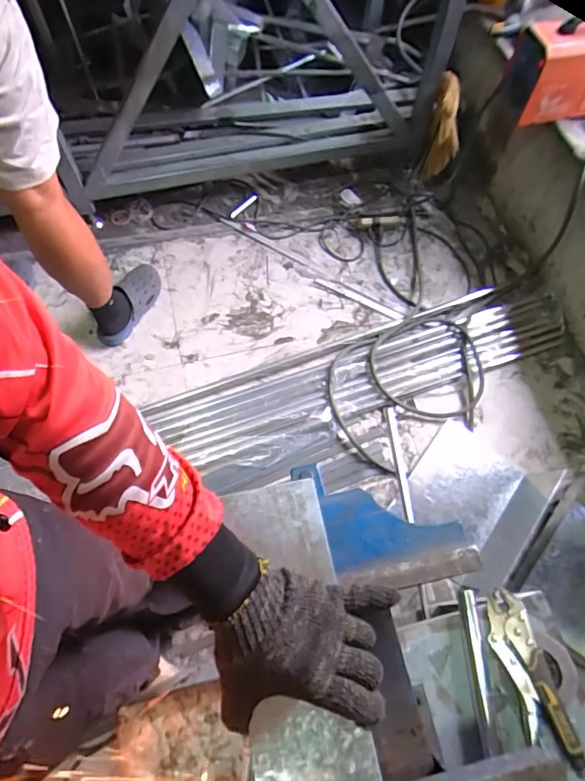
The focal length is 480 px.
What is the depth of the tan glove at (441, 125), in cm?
160.2
